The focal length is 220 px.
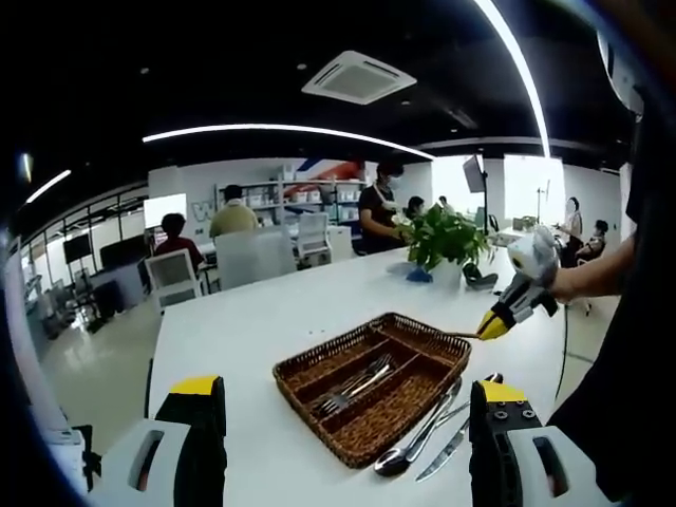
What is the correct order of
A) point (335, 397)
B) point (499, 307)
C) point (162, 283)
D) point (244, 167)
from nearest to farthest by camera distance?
point (499, 307) → point (335, 397) → point (162, 283) → point (244, 167)

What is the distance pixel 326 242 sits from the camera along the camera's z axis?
291.3 centimetres

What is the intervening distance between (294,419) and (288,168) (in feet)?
15.38

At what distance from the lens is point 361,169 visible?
5092mm

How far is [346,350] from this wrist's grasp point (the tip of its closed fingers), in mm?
402

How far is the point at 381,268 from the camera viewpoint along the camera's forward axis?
3.810ft

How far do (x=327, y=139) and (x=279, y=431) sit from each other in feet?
16.63

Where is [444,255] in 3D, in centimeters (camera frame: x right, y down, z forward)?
(35.6, -6.7, 79.4)

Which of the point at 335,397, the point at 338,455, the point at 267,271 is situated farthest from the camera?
the point at 267,271

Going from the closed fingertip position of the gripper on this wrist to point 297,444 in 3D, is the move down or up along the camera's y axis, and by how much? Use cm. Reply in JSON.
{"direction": "down", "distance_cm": 22.0}

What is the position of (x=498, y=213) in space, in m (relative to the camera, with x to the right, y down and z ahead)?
(3.322, -1.326, 4.101)

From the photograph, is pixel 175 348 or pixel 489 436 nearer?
pixel 489 436

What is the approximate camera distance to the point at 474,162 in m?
1.65

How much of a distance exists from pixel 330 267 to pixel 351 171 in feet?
14.74

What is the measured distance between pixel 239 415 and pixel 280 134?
4560 millimetres

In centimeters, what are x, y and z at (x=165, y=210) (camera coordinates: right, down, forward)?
(-238.3, -80.1, 205.5)

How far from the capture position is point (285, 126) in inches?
112.43

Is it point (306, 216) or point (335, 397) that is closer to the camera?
point (335, 397)

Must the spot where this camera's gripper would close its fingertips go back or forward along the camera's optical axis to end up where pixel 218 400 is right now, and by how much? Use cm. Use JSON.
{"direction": "back", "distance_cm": 5.1}

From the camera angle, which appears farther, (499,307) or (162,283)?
(162,283)

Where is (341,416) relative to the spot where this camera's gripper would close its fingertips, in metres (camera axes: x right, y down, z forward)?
(-0.011, 0.177, 0.176)

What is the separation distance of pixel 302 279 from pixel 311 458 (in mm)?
864

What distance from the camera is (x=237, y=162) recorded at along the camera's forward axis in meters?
3.62

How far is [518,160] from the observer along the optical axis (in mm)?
3339

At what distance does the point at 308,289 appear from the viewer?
92.2 cm

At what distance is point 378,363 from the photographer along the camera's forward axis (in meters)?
0.45

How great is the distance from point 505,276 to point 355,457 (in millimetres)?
1081
